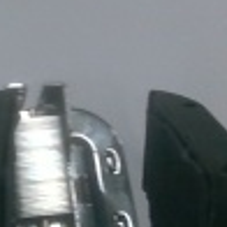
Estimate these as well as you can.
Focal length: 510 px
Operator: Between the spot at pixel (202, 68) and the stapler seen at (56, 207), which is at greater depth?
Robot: The spot at pixel (202, 68) lies farther out.
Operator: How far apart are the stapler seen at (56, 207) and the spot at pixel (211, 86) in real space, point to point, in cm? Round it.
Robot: Around 8 cm, point to point.
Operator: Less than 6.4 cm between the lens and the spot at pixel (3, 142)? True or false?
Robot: false
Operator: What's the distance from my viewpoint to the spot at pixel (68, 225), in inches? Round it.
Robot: It's 4 in away.
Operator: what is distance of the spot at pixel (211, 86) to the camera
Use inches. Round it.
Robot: About 7 in.
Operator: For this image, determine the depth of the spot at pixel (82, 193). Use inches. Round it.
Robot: Somewhere near 5 in.
